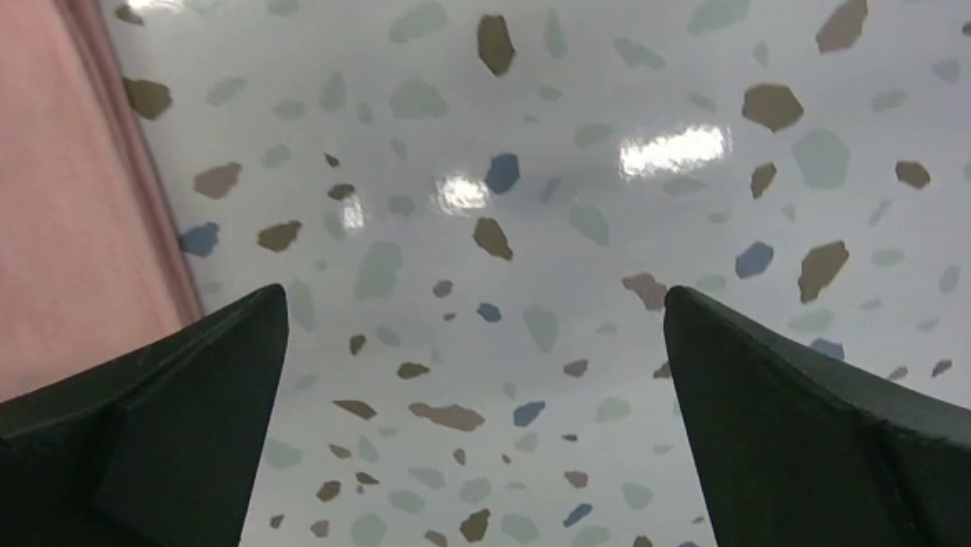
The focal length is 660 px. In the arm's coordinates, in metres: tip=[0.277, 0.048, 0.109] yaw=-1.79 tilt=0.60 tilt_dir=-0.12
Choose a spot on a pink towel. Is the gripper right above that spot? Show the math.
Pink towel: at (62, 273)
Spot straight below the gripper: (495, 200)
Error right in the picture: about -0.164 m
Error up in the picture: about -0.027 m
Picture right, in the arm's axes = (cos(yaw), sin(yaw)) = (cos(-1.79), sin(-1.79)) = (-0.217, -0.976)
Picture up, in the arm's axes = (-sin(yaw), cos(yaw)) = (0.976, -0.217)
Move = error right * picture right + error up * picture up = -0.164 * (-0.217, -0.976) + (-0.027) * (0.976, -0.217) = (0.009, 0.166) m
Target = tip + move = (0.277, 0.048) + (0.009, 0.166) = (0.286, 0.214) m
Distance to move = sqrt(0.009^2 + 0.166^2) = 0.166 m
Lined up (within 0.02 m)? 0.166 >= 0.02, so no
